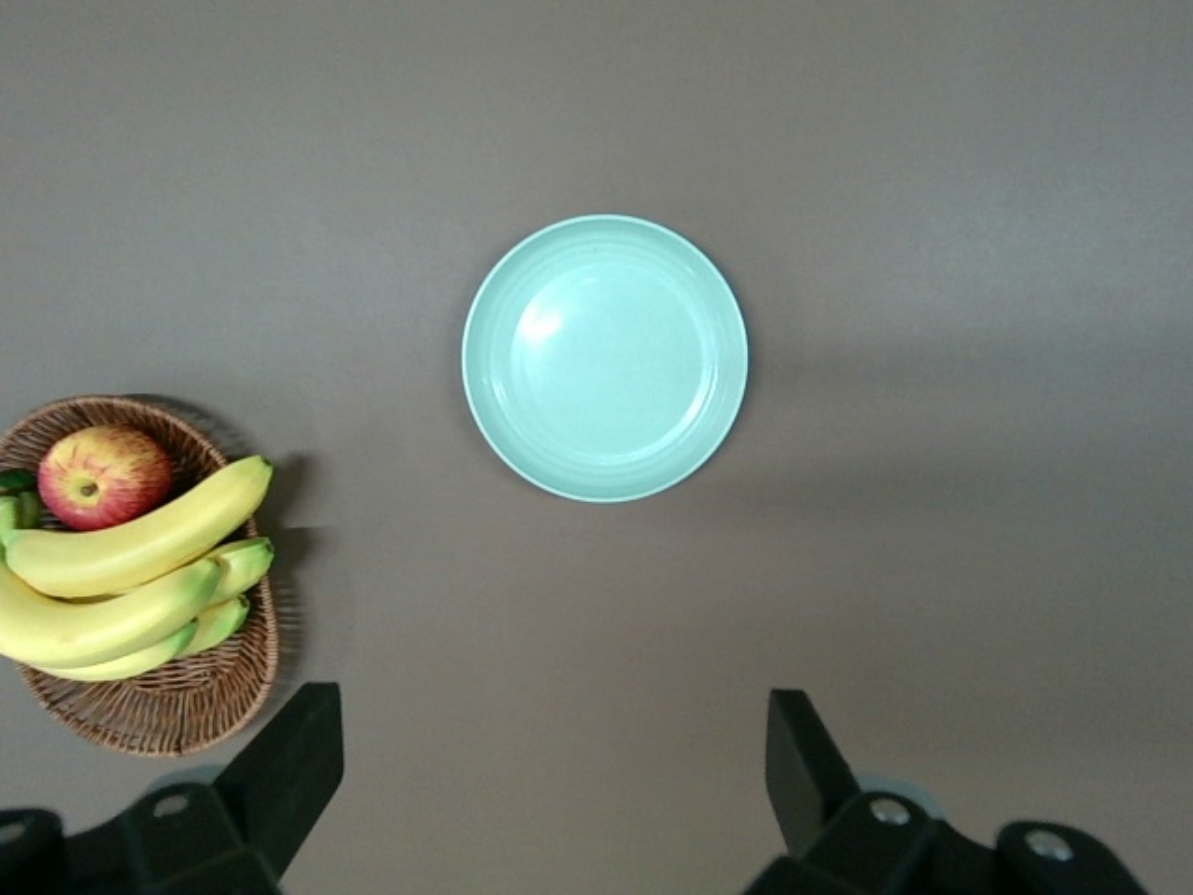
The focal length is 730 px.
How wide should I open the fingers to get around the pale mint-green plate?
around 198 mm
From the camera, how far is the pale mint-green plate?
around 518 mm
Depth of the basket from the viewer?
around 564 mm
